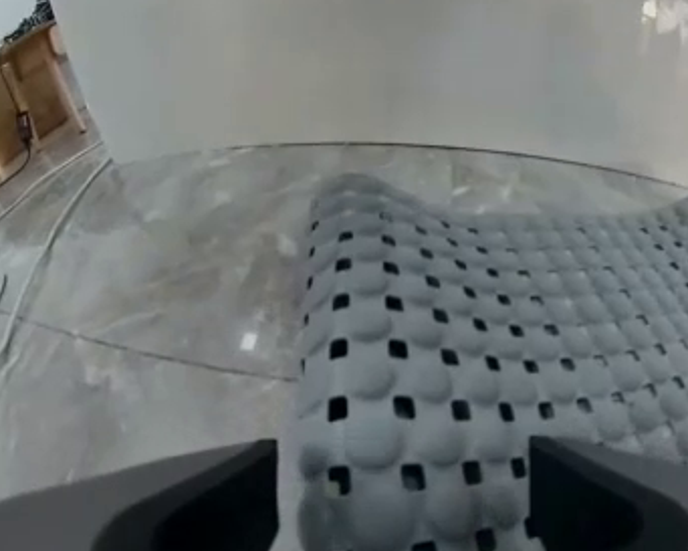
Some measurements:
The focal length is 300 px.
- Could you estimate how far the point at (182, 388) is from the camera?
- 208 mm
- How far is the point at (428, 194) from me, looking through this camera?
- 310 mm
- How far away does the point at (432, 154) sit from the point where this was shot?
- 371 mm
